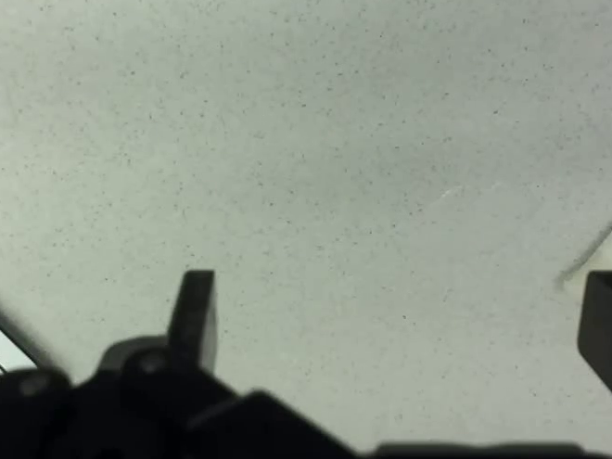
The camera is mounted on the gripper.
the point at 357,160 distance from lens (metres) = 0.465
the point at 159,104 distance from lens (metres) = 0.446
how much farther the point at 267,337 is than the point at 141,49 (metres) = 0.119
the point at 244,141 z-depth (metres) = 0.458
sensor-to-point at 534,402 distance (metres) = 0.581
